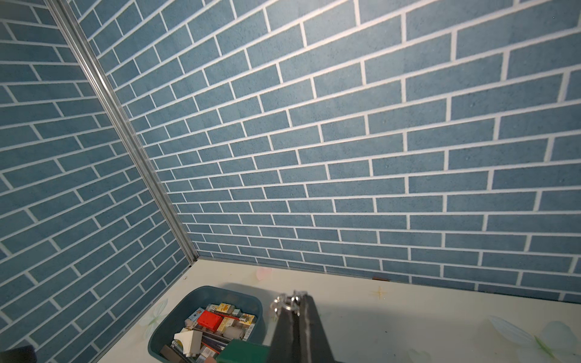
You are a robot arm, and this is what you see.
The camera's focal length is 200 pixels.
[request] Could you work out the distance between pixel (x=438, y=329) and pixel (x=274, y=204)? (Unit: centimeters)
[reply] 42.8 cm.
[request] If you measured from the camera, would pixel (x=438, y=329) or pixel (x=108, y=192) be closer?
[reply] Pixel (x=438, y=329).
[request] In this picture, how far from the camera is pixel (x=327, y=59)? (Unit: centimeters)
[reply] 36.3 cm.
